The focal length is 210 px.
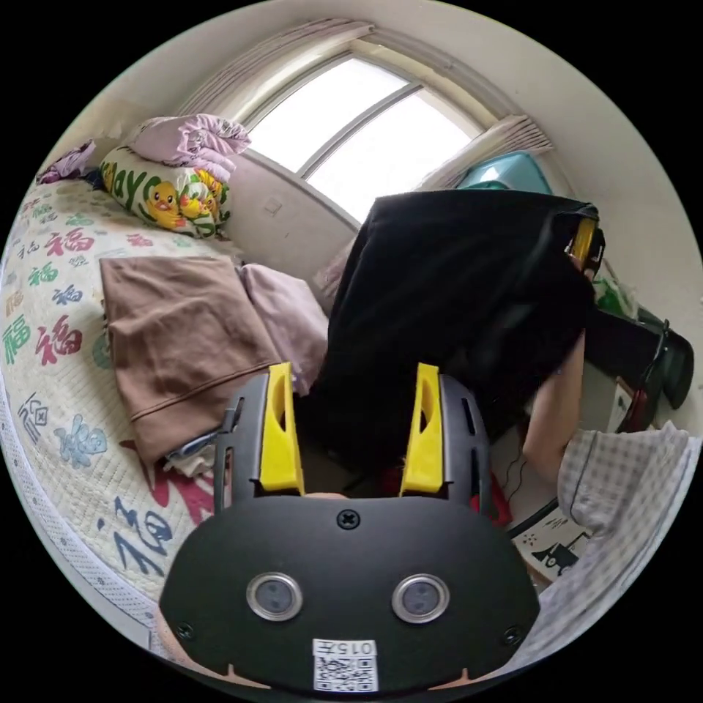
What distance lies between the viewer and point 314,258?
1.232m

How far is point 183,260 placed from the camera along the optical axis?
1.055 feet

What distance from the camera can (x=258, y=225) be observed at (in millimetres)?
1109

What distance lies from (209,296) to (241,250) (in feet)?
3.700

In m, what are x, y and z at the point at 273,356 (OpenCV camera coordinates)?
(-0.161, -0.003, 0.400)

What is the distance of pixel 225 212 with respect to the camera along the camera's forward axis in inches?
39.02

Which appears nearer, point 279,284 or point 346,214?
point 279,284

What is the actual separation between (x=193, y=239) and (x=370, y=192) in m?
1.216

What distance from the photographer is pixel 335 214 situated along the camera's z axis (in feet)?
3.754

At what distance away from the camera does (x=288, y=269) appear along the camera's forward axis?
4.111 feet

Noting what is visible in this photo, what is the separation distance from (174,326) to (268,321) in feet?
0.733

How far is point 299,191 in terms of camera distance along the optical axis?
3.436 feet

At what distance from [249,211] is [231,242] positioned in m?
0.234

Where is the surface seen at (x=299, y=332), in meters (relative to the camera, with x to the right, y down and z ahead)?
(-0.144, -0.070, 0.539)

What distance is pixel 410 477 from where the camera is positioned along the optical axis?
61 millimetres

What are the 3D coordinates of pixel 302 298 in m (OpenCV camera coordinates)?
(-0.168, -0.200, 0.661)

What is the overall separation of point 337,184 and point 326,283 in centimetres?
88.1

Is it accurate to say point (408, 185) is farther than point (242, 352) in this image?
Yes

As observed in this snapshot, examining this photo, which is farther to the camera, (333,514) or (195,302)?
(195,302)

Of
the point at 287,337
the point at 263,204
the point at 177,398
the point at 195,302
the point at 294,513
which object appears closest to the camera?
the point at 294,513

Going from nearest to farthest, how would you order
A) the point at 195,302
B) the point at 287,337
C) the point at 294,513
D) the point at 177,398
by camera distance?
the point at 294,513, the point at 177,398, the point at 195,302, the point at 287,337

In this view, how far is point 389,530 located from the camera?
0.042 meters

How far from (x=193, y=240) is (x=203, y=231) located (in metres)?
0.121
